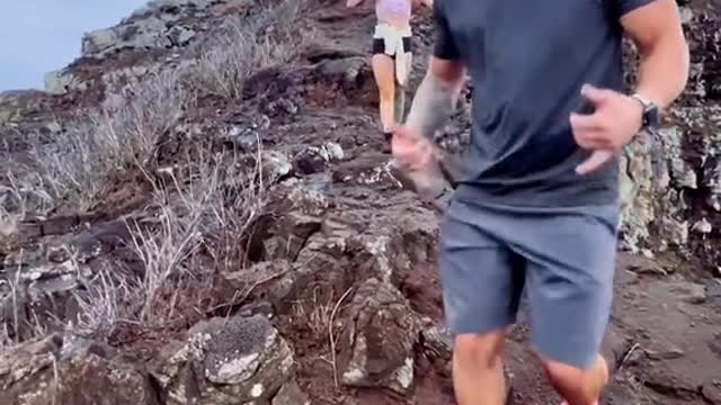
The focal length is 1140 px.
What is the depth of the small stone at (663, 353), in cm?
479.7
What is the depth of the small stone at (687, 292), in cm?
563.3
